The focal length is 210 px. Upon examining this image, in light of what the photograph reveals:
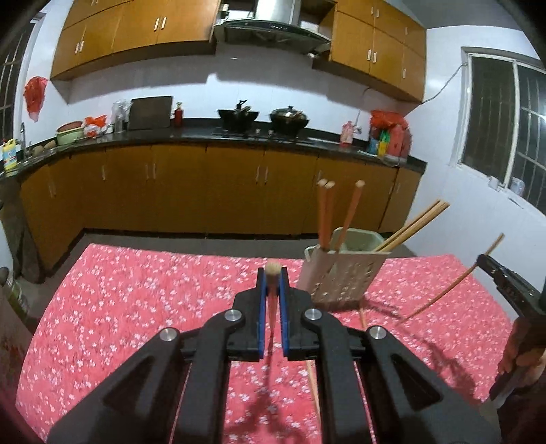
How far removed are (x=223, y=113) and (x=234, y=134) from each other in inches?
7.88

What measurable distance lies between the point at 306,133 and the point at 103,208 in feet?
6.19

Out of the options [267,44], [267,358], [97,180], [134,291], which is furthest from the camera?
[267,44]

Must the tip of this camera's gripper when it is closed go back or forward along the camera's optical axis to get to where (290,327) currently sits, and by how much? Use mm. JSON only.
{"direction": "back", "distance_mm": 60}

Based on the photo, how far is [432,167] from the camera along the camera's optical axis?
1504 millimetres

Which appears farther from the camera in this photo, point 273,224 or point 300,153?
point 273,224

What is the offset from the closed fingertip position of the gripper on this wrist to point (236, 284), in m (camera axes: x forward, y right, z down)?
(0.259, -0.069, 0.085)

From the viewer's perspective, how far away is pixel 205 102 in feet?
5.03

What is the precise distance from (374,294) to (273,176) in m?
1.13

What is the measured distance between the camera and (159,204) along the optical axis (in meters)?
1.34

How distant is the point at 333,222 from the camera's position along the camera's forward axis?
1707mm

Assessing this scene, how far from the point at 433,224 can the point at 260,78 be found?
6.712 feet

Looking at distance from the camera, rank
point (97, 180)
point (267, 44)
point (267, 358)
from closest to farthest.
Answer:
point (267, 358), point (97, 180), point (267, 44)

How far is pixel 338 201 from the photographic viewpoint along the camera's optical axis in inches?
63.48

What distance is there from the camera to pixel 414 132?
1677 mm

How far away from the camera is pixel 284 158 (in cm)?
136.1

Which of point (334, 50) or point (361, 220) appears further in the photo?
point (361, 220)

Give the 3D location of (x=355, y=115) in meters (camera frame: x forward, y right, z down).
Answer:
(1.824, 0.853, -1.095)

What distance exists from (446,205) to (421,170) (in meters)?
1.90

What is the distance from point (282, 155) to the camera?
1.35 metres

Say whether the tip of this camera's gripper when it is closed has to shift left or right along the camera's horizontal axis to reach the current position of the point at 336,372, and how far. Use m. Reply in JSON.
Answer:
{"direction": "right", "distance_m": 0.019}

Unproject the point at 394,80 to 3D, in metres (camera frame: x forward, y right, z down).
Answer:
(1.341, 1.113, -1.294)

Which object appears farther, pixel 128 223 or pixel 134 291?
pixel 128 223

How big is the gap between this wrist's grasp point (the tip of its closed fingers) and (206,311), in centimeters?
24.9

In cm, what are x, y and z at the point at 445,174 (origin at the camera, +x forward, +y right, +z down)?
(136.9, 155.1, -43.5)

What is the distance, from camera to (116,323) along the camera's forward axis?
0.24m

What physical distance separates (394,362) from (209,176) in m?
1.40
